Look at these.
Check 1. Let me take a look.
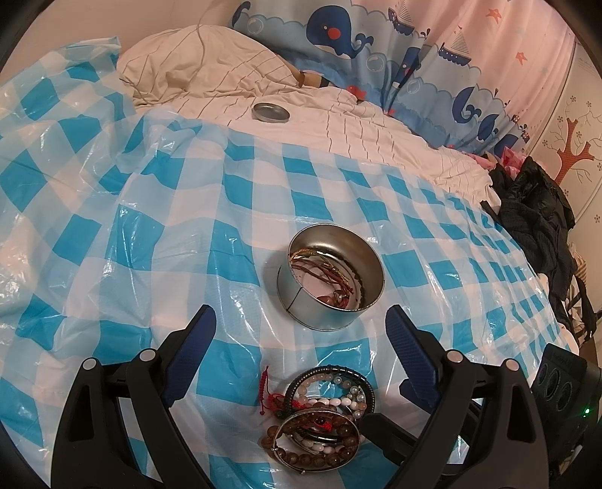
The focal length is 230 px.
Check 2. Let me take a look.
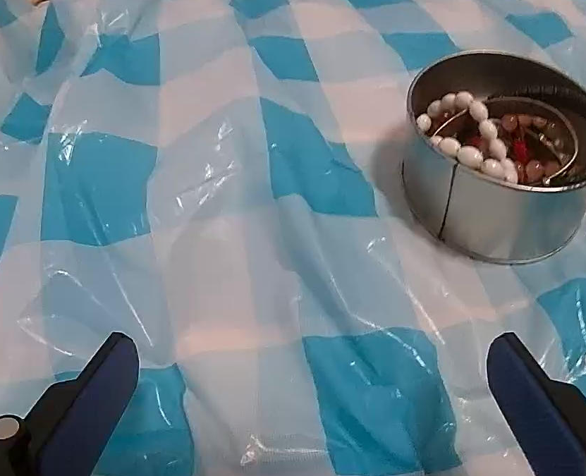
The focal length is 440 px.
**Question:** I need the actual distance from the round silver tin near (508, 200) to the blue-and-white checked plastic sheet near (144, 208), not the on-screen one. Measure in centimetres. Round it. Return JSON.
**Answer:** {"value_cm": 14}

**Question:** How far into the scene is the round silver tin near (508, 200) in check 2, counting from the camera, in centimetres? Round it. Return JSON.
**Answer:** {"value_cm": 15}

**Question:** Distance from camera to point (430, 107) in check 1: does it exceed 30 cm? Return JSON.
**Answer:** {"value": true}

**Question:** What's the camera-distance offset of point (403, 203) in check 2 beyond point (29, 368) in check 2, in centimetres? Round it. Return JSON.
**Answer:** {"value_cm": 4}

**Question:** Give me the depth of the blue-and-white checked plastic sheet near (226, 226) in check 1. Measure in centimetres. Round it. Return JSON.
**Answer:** {"value_cm": 21}

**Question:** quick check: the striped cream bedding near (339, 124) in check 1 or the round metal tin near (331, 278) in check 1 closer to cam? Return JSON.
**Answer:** {"value": "round metal tin"}

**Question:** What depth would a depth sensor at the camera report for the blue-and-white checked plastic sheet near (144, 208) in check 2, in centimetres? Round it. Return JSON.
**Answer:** {"value_cm": 18}

